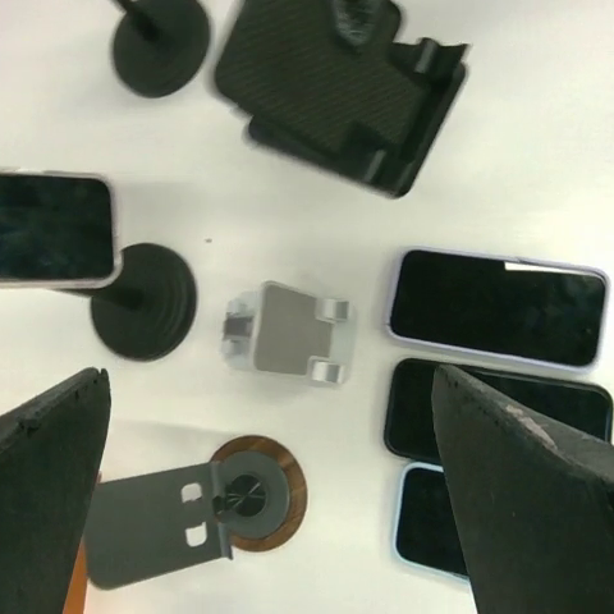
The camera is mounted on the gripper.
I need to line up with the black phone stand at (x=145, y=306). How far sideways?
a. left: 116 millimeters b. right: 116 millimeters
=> a.
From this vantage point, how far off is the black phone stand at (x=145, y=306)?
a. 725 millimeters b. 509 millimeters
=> b.
